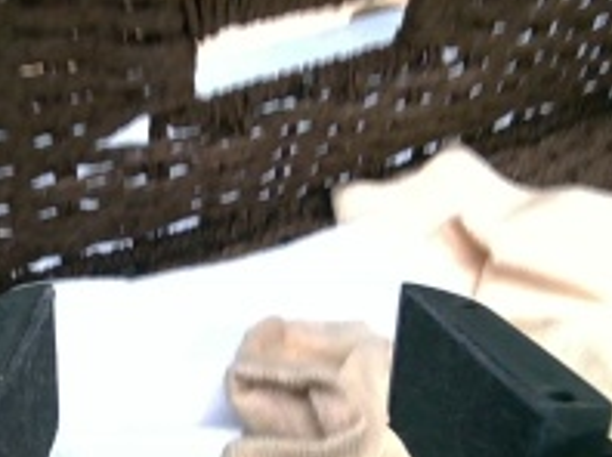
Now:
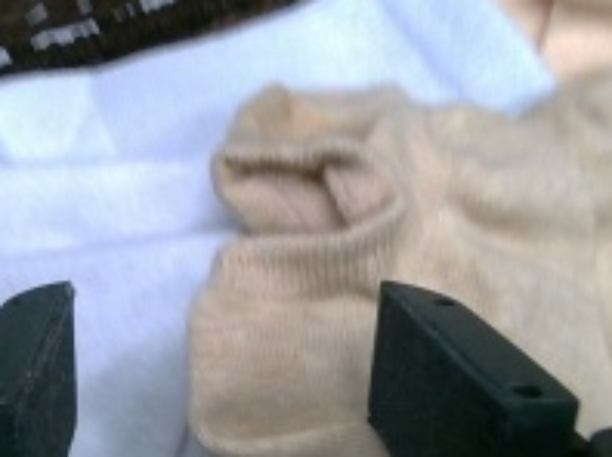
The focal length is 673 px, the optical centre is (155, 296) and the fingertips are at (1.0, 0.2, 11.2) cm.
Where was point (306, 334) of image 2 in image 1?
out of view
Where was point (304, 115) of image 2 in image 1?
[294, 342]
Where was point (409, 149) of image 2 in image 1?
[372, 379]
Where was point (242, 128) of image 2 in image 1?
[249, 350]
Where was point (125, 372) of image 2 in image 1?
out of view
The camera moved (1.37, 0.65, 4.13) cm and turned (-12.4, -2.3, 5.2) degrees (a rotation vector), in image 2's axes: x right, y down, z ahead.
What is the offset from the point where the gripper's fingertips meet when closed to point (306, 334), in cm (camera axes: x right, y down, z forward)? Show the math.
In image 1: out of view, so can't triangulate
Estimated depth ≈ 11.0 cm
Right of the camera = (x − centre x) × depth / focal length = (306 − 155) × 11.0 / 673 = 2.5 cm
Down from the camera = (y − centre y) × depth / focal length = (334 − 296) × 11.0 / 673 = 0.6 cm
Offset = (right, down, depth) − fingertips = (2.5, 0.6, 11.0) − (1.0, 0.2, 11.2) = (1.5, 0.4, -0.2) cm
Between the fingers? yes
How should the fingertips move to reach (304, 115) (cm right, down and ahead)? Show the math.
In image 1: (294, 342)
Lens distortion: small
Corrected for the turn = (294, 342) rotated by (12.4, 2.3, -5.2) degrees = (321, 181)
Shift in y = 181 − 115 = 66 px
Pixels from centre = 181 − 296 = -115 px
Depth = (focal length × move down − pixels from centre × move ahead) / shift = (673 × 0.65 − (-115) × 4.13) / 66 = (437.45 − (-474.95)) / 66 = 912.4 / 66 = 13.8 cm
Right of the camera = (x − centre x) × depth / focal length = (304 − 155) × 13.8 / 673 = 3.1 cm
Down from the camera = (y − centre y) × depth / focal length = (115 − 296) × 13.8 / 673 = -3.7 cm
Offset = (right, down, depth) − fingertips = (3.1, -3.7, 13.8) − (1.0, 0.2, 11.2) = (2.1, -3.9, 2.6) cm
Between the fingers? no
